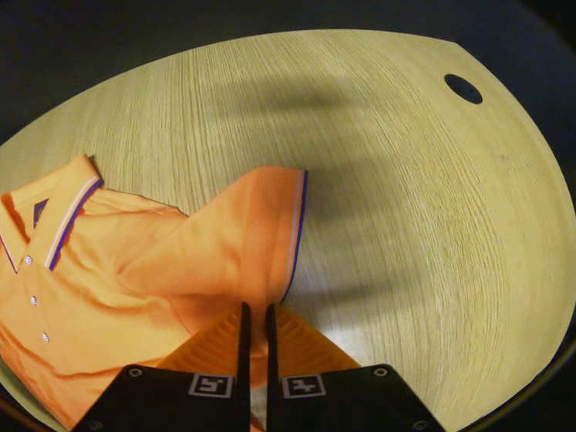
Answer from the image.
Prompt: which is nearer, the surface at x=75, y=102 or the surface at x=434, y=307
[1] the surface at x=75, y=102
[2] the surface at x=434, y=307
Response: 2

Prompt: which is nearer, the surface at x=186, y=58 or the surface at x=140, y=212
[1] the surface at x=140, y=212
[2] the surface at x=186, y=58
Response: 1

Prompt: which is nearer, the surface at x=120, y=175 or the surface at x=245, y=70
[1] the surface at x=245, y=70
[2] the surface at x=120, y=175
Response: 2

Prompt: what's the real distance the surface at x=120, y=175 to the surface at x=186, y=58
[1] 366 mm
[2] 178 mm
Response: 2

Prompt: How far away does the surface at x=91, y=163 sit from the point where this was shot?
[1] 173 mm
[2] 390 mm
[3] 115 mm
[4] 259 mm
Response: 1

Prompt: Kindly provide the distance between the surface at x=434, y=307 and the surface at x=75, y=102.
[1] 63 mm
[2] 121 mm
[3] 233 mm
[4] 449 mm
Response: 4

